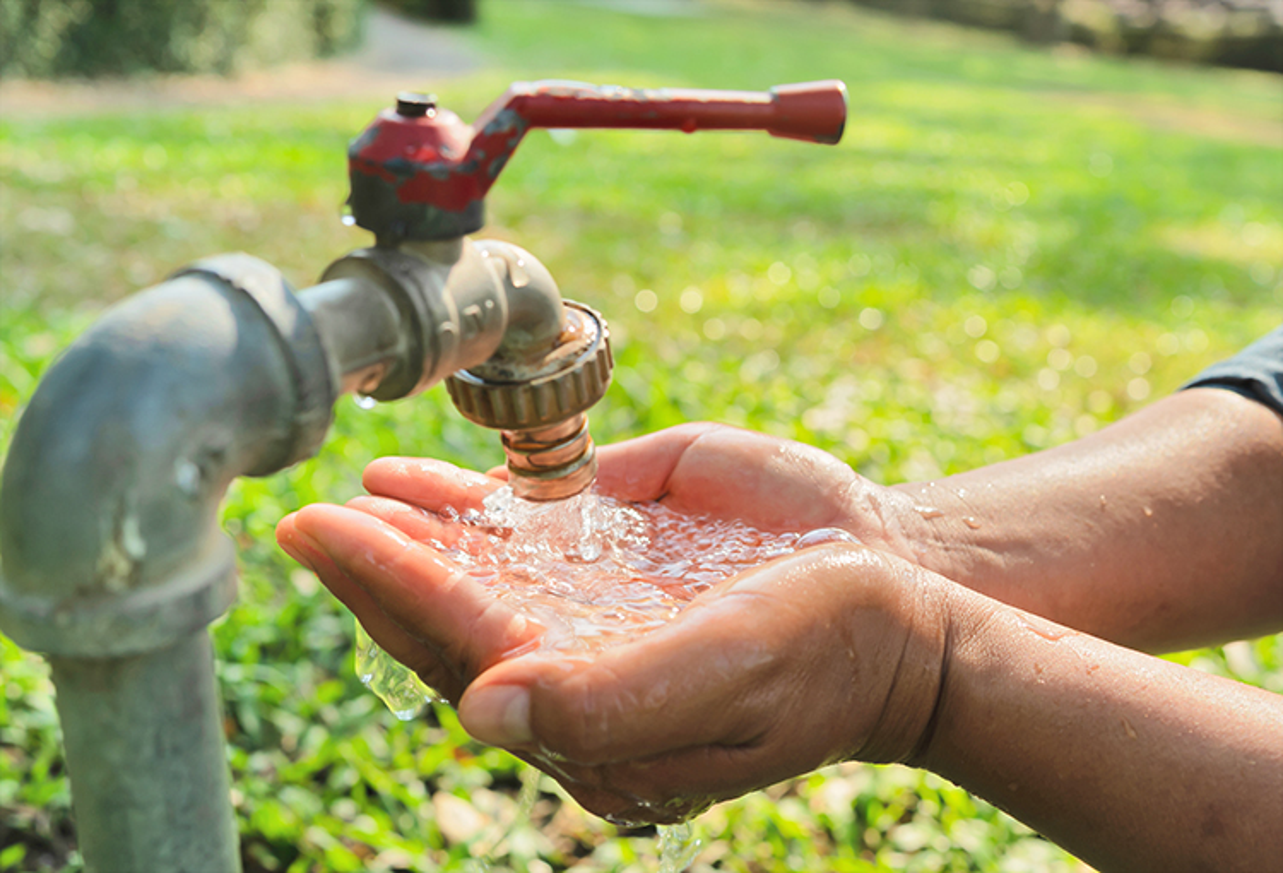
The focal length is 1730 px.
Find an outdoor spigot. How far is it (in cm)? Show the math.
Position in the image: (474, 302)
Edges: (402, 394), (649, 91)
Apparent span = √((649 − 402)² + (394 − 91)²) = 391 px
Actual span ≈ 7.6 cm
Depth = focal length × actual span / apparent span = 1730 × 7.6 / 391 = 33.6 cm
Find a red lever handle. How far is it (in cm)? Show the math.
Position in the image: (467, 160)
Edges: (351, 180), (844, 88)
Apparent span = √((844 − 351)² + (180 − 88)²) = 502 px
Actual span ≈ 9.5 cm
Depth = focal length × actual span / apparent span = 1730 × 9.5 / 502 = 32.7 cm
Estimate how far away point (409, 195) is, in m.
0.32
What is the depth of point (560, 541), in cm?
46.0
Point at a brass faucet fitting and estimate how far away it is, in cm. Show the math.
Position in the image: (543, 406)
Edges: (517, 495), (573, 303)
Apparent span = √((573 − 517)² + (495 − 303)²) = 200 px
Actual span ≈ 4.2 cm
Depth = focal length × actual span / apparent span = 1730 × 4.2 / 200 = 36.3 cm
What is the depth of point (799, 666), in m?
0.36
